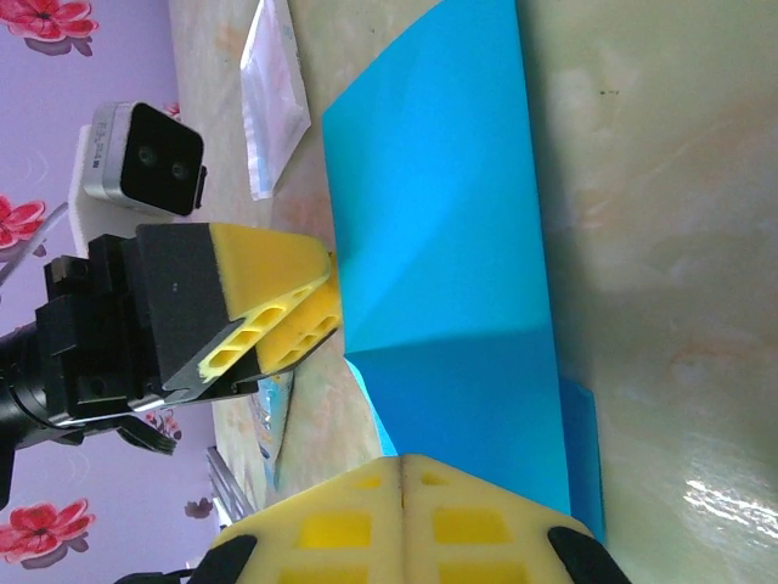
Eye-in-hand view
Query: how far left right up down to get on the blue paper seen at <446, 315>
Give it in centimeters. Answer in JSON. Use signs: + is right and down.
Result: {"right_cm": 1.5, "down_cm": -0.5}
Query: What forward advance puts the fingertips level with the blue paper seen at <446, 315> (centimeters)? Answer in JSON.
Result: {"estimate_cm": 5.9}
